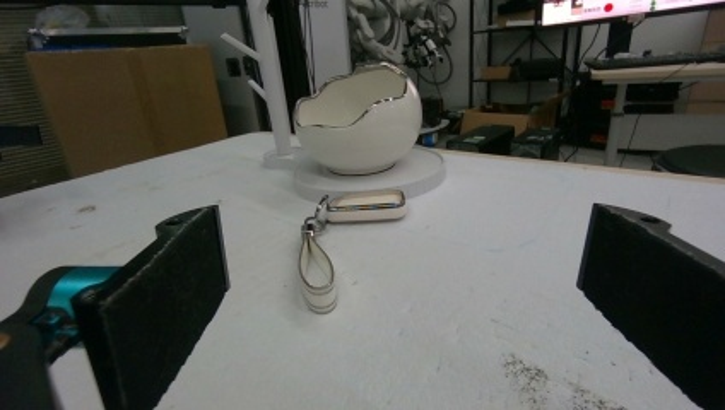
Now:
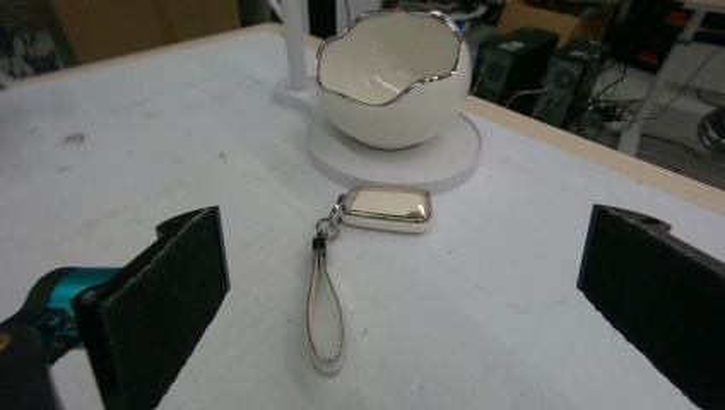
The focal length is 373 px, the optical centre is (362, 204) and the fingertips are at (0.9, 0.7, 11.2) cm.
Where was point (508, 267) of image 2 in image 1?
[480, 228]
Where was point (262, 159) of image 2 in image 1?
[255, 199]
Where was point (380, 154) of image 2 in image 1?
[357, 178]
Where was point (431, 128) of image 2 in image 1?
[396, 148]
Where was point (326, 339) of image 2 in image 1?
[318, 274]
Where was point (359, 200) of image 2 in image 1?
[341, 203]
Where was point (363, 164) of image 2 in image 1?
[343, 185]
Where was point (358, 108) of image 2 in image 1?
[331, 133]
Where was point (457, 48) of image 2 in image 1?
[404, 83]
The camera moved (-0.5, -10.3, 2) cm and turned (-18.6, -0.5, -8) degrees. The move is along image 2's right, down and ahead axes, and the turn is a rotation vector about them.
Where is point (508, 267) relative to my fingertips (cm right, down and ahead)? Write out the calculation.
Same point in image 1: (480, 228)
Lens distortion: small
Without the rotation = (480, 228) rotated by (18.6, 0.5, 8) degrees = (491, 122)
Disparity in y = 122 - 267 = -145 px
Pixels from centre = 122 - 204 = -82 px
Depth = (focal length * move down - pixels from centre * move ahead) / disparity = (373 * (-10.3) - (-82) * 2) / (-145) = (-3841.9 - (-164)) / (-145) = -3677.9 / (-145) = 25.4 cm
Right of the camera = (x - centre x) * depth / focal length = (508 - 362) * 25.4 / 373 = 9.9 cm
Down from the camera = (y - centre y) * depth / focal length = (267 - 204) * 25.4 / 373 = 4.3 cm
From the fingertips = (right, down, depth) - fingertips = (9.9, 4.3, 25.4) - (0.9, 0.7, 11.2) = (9.0, 3.6, 14.2) cm
Between the fingers? no
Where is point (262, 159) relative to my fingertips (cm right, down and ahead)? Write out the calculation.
Same point in image 1: (255, 199)
Lens distortion: small
Without the rotation = (255, 199) rotated by (18.6, 0.5, 8) degrees = (262, 57)
Disparity in y = 57 - 159 = -102 px
Pixels from centre = 57 - 204 = -147 px
Depth = (focal length * move down - pixels from centre * move ahead) / disparity = (373 * (-10.3) - (-147) * 2) / (-102) = (-3841.9 - (-294)) / (-102) = -3547.9 / (-102) = 34.8 cm
Right of the camera = (x - centre x) * depth / focal length = (262 - 362) * 34.8 / 373 = -9.3 cm
Down from the camera = (y - centre y) * depth / focal length = (159 - 204) * 34.8 / 373 = -4.2 cm
From the fingertips = (right, down, depth) - fingertips = (-9.3, -4.2, 34.8) - (0.9, 0.7, 11.2) = (-10.2, -4.9, 23.6) cm
Between the fingers? no
